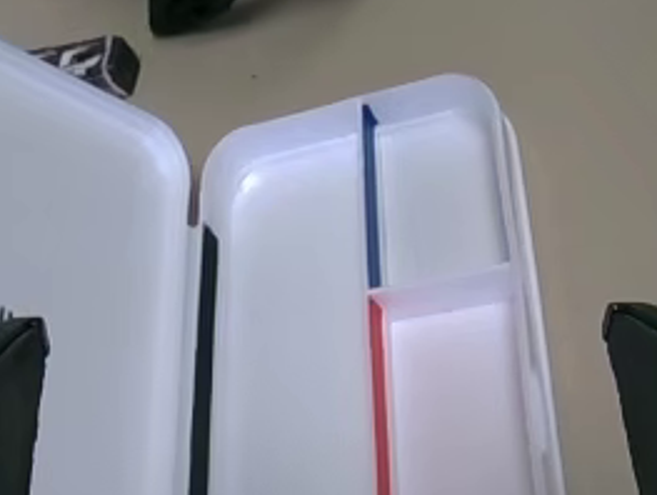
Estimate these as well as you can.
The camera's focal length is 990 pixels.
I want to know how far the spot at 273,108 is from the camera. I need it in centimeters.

Roughly 30.6 centimetres from the viewpoint.

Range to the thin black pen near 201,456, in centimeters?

Around 24.2 centimetres.

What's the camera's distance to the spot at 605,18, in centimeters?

28.0 centimetres, roughly.

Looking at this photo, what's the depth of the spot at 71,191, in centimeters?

25.6 centimetres or so.

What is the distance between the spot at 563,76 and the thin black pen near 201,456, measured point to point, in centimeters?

14.0 centimetres

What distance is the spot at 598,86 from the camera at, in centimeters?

It's about 27.0 centimetres away.

